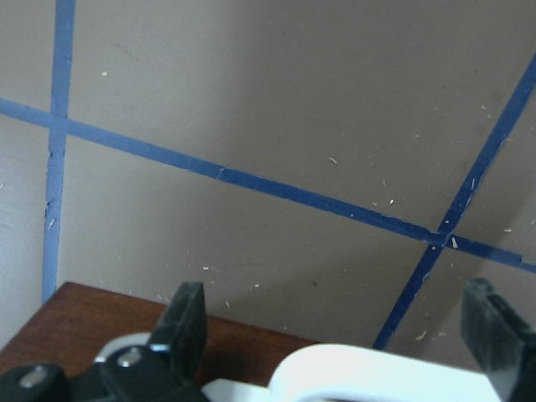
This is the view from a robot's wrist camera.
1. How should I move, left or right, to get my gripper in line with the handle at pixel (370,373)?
right
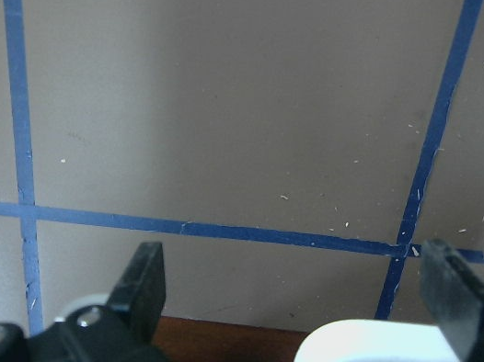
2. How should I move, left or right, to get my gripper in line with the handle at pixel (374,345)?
right
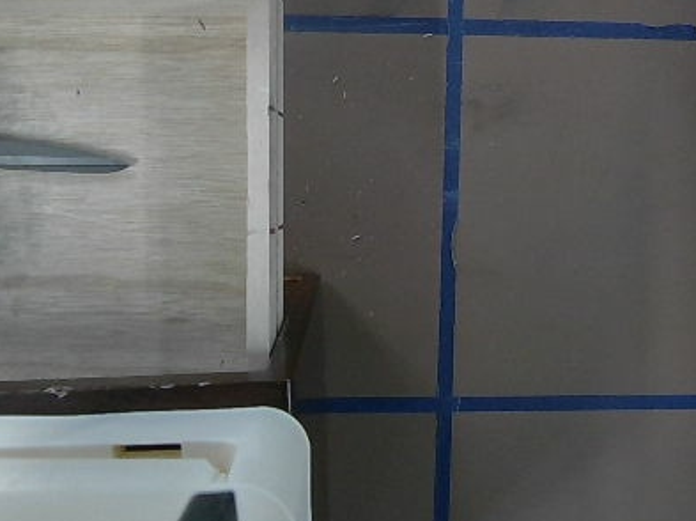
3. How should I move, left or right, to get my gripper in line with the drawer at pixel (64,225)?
left
